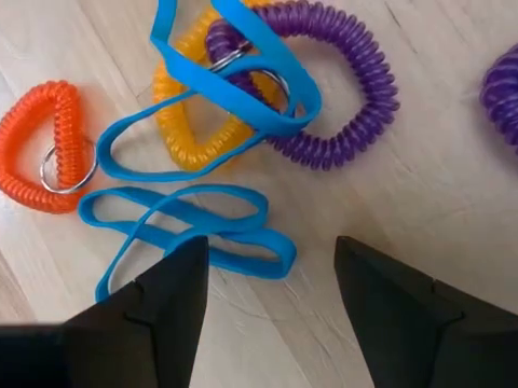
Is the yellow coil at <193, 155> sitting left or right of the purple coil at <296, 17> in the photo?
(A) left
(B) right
(A)
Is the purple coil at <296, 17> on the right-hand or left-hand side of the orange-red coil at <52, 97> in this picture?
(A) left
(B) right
(B)
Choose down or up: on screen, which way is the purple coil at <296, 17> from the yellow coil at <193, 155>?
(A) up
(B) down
(A)
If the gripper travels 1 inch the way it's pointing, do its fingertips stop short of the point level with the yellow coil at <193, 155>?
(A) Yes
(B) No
(B)
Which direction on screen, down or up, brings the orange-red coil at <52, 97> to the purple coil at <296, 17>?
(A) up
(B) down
(A)
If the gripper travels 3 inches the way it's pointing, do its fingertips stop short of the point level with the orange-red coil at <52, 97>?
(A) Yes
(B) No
(B)
